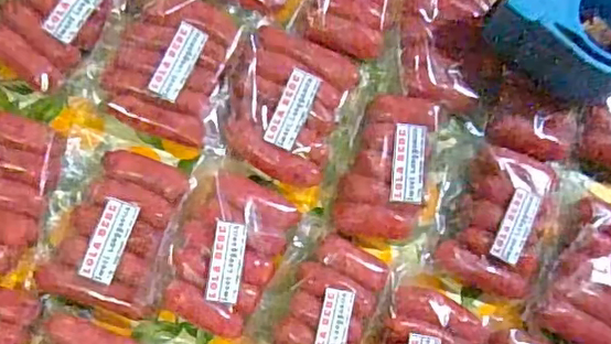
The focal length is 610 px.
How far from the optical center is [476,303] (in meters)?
0.565

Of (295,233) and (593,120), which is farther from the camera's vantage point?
(593,120)

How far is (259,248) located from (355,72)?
0.606 feet

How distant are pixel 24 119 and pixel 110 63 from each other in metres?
0.088

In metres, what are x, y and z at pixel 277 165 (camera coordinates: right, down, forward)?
(-0.026, -0.004, 0.548)

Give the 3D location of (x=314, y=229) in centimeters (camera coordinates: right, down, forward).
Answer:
(0.8, 5.3, 54.1)

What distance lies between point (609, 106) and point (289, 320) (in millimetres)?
363

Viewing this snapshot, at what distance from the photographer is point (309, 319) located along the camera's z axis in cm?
51.3

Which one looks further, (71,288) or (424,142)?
(424,142)

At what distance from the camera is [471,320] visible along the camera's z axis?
1.774 feet

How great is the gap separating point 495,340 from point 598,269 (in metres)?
0.113

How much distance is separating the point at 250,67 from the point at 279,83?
0.093ft

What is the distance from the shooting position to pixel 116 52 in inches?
21.59

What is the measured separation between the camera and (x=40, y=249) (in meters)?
0.504

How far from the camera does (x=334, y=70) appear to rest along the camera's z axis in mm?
578

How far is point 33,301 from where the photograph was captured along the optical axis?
494mm

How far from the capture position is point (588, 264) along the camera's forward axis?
56.3cm

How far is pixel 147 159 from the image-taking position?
542 mm

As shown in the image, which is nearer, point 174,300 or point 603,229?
point 174,300

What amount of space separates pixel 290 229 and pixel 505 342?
0.219 metres

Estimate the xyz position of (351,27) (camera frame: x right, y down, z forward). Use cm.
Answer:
(4.1, -13.0, 57.4)
